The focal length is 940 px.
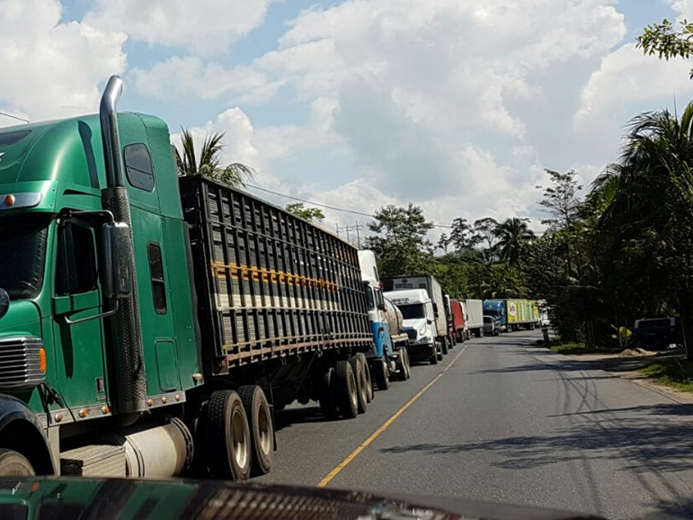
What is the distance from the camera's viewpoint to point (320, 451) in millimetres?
12370

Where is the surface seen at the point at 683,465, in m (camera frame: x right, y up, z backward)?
(3.57, -2.18, -10.19)

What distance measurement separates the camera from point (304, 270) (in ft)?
46.7

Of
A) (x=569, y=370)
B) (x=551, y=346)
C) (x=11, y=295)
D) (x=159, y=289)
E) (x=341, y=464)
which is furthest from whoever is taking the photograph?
(x=551, y=346)

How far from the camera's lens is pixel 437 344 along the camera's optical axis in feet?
122

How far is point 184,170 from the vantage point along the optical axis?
2626 centimetres

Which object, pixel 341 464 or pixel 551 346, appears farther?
pixel 551 346

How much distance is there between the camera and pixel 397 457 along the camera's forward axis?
11295 mm

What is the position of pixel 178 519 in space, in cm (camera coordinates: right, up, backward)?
(-44, -68, -245)

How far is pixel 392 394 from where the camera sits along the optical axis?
21310mm

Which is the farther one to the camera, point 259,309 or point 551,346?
point 551,346

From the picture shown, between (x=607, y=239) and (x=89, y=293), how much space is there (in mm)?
24386

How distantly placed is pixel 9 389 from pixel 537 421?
9.96 m

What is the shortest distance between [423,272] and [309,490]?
76.4 m

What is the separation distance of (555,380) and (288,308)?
41.4 feet

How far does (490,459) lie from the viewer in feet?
35.6

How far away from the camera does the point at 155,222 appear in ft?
28.9

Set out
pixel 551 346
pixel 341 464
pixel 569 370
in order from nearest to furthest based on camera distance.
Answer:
pixel 341 464
pixel 569 370
pixel 551 346

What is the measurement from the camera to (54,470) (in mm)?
6347

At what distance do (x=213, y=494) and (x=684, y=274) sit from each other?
24.5 m

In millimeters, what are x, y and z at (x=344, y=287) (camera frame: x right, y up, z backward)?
(-38, -511, -17501)

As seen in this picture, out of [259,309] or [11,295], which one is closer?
[11,295]

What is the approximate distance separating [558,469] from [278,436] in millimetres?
5771
